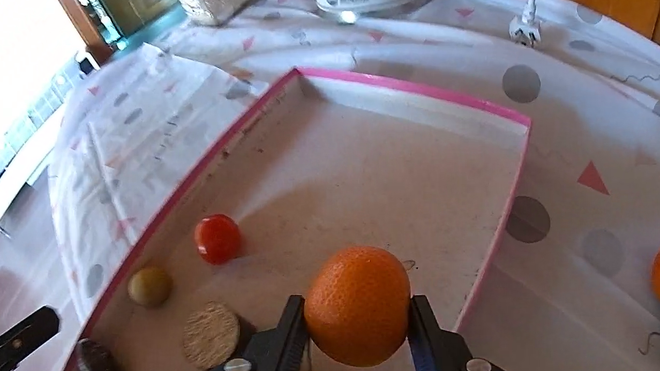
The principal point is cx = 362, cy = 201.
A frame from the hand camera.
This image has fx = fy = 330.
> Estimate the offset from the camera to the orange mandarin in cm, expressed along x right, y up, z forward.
(0.1, -2.7, 9.4)
